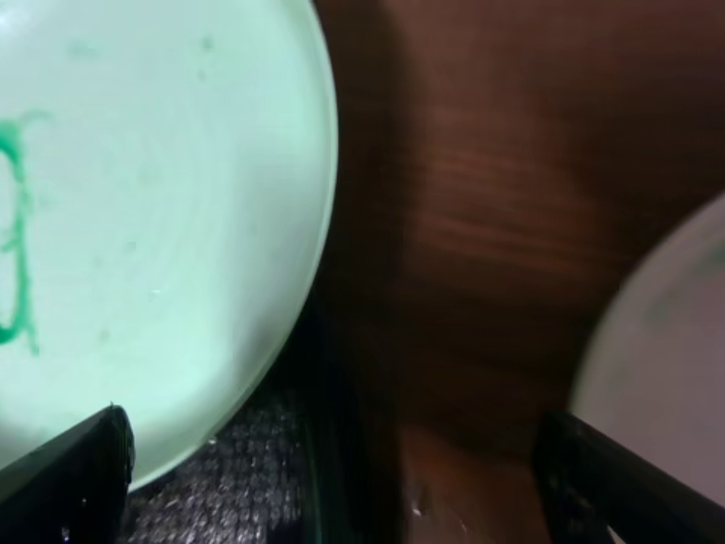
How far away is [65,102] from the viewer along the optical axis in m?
0.168

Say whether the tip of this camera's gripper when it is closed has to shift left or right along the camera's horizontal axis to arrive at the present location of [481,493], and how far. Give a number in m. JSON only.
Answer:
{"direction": "right", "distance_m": 0.040}

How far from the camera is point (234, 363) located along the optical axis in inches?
5.75

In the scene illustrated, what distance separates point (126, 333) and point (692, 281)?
17.1 cm

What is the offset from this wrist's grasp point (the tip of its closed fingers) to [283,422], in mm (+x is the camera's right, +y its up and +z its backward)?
(-16, -9, -47)

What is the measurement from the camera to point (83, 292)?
15.7 cm

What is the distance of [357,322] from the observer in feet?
0.498

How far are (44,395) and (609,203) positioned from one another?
18.8 cm

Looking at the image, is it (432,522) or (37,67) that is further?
(37,67)

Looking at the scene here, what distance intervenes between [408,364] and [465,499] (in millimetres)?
39

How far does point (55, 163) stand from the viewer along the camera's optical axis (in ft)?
0.544

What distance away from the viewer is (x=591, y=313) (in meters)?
0.147

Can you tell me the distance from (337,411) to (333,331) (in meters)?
0.024

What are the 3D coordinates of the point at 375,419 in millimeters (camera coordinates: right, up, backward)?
(3, -43, -144)

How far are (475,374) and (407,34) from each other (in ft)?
0.394

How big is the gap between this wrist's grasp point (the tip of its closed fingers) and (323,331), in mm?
59

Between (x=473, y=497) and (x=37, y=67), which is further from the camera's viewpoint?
(x=37, y=67)

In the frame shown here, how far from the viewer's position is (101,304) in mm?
156

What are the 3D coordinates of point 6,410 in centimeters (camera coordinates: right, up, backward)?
(-11.5, -4.5, -14.9)

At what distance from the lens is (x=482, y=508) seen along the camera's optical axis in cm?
13.6

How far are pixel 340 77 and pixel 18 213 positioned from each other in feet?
0.409

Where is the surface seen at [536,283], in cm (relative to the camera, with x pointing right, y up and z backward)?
(5.2, -0.3, -15.1)

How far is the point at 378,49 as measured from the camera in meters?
0.176

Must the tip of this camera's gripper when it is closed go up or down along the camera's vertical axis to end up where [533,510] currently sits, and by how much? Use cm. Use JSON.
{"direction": "down", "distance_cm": 3.0}
